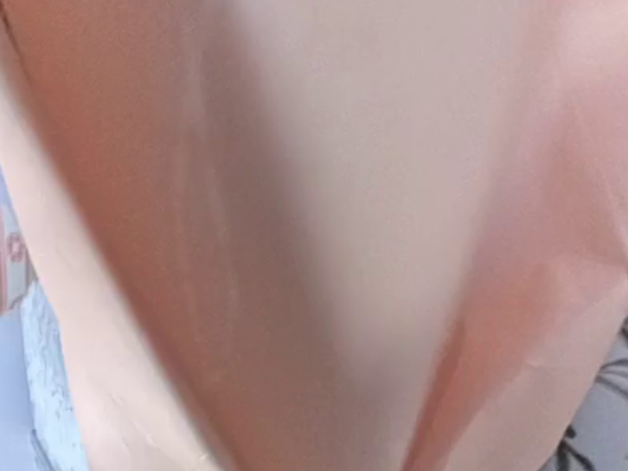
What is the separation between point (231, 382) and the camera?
12.2 centimetres

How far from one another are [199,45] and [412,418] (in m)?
0.101

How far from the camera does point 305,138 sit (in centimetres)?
11.7

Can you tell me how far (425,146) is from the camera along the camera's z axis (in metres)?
0.103

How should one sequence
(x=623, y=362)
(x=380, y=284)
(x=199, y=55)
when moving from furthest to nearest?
(x=199, y=55) > (x=380, y=284) > (x=623, y=362)

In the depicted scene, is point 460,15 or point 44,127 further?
point 44,127

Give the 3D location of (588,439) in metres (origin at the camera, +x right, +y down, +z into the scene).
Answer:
(0.051, 0.037, 0.087)

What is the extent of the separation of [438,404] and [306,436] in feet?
0.098

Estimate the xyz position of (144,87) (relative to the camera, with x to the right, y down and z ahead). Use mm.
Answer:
(-44, -39, 134)

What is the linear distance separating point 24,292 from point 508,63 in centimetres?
47.6

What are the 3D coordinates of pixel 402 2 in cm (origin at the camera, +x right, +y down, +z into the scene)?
(1.7, -4.6, 10.1)

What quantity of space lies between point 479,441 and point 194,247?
0.257ft

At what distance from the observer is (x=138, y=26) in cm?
13.4

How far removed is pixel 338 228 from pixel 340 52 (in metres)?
0.037

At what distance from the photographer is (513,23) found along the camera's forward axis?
9.0 centimetres

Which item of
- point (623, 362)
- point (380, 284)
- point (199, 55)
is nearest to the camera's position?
point (623, 362)

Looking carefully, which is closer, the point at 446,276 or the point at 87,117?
the point at 446,276

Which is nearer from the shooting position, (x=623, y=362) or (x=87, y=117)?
(x=623, y=362)

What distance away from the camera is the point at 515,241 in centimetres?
9.4

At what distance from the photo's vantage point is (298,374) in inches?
4.55

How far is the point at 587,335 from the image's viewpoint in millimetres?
84

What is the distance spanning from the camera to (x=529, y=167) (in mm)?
91

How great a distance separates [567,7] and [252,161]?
0.075m
